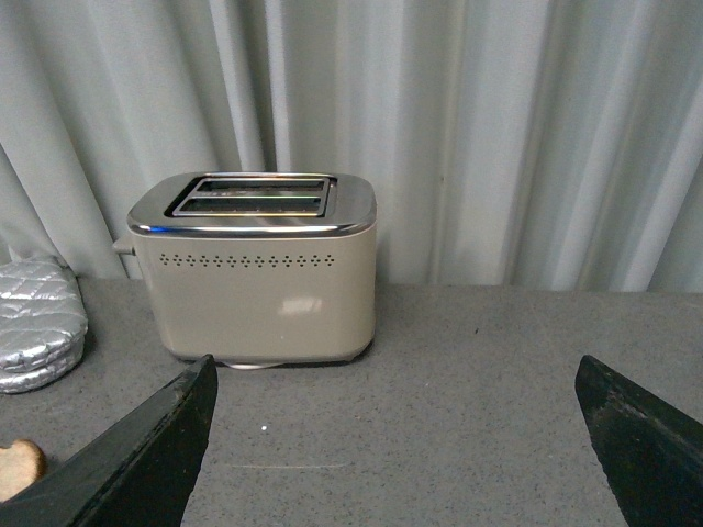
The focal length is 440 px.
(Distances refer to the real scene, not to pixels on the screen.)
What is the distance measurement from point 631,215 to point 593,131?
15.2cm

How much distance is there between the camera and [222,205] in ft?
1.452

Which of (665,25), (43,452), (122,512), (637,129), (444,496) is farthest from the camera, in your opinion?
(637,129)

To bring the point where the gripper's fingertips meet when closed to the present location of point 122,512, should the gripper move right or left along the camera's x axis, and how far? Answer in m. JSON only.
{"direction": "left", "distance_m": 0.042}

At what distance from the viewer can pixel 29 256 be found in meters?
0.659

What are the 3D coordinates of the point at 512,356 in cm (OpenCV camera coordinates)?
(18.9, 10.3, 51.3)

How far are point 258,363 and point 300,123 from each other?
31.1 cm

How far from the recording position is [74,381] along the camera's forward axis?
0.484 m

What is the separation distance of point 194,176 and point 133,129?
0.387ft

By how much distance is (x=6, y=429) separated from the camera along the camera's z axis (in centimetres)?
42.8

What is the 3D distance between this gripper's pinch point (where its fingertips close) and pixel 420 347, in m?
0.439

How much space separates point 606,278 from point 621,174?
0.542ft

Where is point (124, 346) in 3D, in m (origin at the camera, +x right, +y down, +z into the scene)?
(-0.279, 0.095, 0.533)

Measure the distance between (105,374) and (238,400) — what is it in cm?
16.5

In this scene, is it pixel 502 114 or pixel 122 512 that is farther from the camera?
pixel 502 114

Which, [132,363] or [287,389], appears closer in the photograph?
[287,389]

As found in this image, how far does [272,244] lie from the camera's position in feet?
1.336

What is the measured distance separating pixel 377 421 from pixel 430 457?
0.062 metres

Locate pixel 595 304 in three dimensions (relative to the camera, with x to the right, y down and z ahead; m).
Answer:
(0.341, 0.050, 0.608)

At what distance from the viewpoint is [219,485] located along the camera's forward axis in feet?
1.223

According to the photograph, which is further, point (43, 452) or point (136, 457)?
point (43, 452)

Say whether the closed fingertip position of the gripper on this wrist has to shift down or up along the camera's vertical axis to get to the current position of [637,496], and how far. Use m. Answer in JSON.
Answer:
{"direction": "down", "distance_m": 0.020}

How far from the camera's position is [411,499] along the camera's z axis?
0.363 meters

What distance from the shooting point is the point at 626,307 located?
1.965ft

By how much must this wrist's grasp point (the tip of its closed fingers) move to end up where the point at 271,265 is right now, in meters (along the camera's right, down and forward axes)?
(-0.085, -0.026, 0.319)

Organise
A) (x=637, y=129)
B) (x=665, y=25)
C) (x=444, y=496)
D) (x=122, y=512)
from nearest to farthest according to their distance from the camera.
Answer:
1. (x=122, y=512)
2. (x=444, y=496)
3. (x=665, y=25)
4. (x=637, y=129)

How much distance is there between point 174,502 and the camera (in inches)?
3.17
